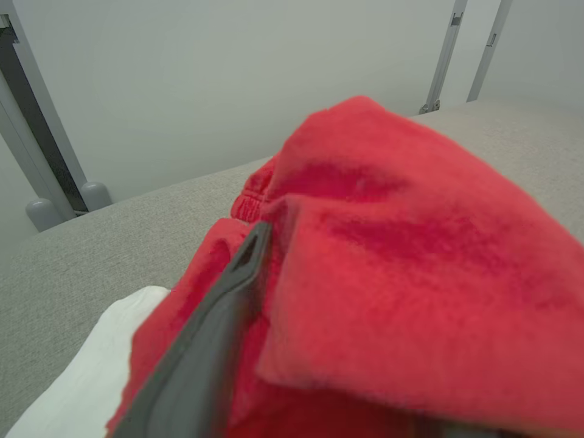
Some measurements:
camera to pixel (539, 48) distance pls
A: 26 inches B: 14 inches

A

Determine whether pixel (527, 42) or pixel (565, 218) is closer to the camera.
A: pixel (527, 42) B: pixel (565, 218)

B

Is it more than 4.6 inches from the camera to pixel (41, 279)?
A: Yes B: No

A

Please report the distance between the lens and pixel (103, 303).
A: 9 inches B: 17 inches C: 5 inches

A

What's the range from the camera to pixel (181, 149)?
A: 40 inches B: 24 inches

B

